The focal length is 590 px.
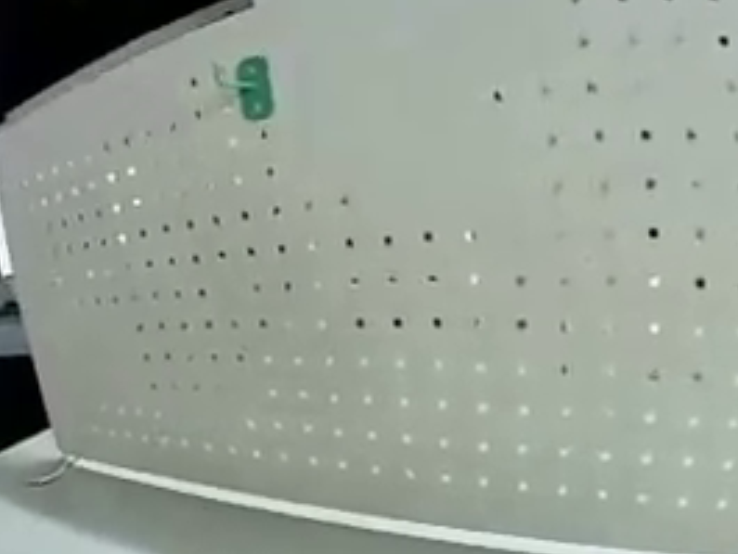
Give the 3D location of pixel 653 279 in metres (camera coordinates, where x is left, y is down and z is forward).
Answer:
(-0.154, -0.005, 0.295)

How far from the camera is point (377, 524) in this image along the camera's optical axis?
0.397 m

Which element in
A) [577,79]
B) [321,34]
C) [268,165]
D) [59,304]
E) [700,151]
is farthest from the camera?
[59,304]

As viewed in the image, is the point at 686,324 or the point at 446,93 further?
the point at 446,93

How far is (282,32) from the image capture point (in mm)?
360

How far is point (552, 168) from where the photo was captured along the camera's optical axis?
12.12 inches

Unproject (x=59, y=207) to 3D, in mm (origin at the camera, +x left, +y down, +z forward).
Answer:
(277, -75, 486)

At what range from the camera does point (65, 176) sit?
47.5 centimetres

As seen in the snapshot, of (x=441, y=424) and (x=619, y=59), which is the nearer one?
(x=619, y=59)

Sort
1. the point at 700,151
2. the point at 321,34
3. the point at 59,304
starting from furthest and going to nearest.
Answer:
1. the point at 59,304
2. the point at 321,34
3. the point at 700,151

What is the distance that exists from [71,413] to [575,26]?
0.562 metres

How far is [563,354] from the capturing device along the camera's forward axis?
1.058 ft

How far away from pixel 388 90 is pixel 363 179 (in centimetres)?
5.7

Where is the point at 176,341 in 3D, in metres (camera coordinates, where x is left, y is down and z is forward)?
(0.152, 0.048, 0.449)

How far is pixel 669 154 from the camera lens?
279mm

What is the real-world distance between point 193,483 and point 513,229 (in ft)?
1.144

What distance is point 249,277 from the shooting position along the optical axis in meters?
0.407

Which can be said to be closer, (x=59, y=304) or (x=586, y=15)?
(x=586, y=15)

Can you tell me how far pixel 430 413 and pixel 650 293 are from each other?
157mm

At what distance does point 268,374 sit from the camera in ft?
1.364

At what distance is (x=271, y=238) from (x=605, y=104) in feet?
0.748

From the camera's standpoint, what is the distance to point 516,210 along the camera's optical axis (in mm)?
321

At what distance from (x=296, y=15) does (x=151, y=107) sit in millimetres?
139
